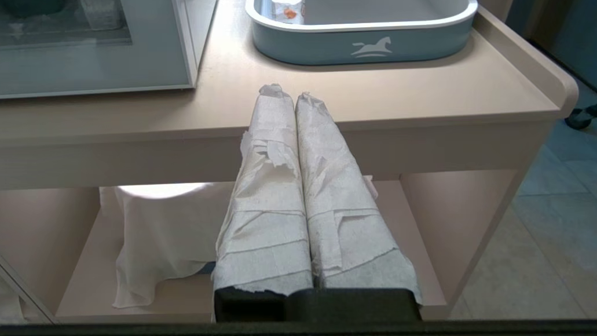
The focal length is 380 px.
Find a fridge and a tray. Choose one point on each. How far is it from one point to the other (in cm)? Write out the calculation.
Fridge: pixel (44, 7), depth ≈ 43.3 cm
Tray: pixel (389, 9), depth ≈ 67.9 cm
Gap across the image ≈ 48.3 cm
Depth gap = 67.9 − 43.3 = 24.6 cm
Straight-line distance = √(gap across the image² + depth gap²) = √(48.3² + 24.6²) = 54.2 cm
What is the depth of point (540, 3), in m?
2.152
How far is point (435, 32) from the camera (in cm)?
51.2
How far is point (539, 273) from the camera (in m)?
1.202
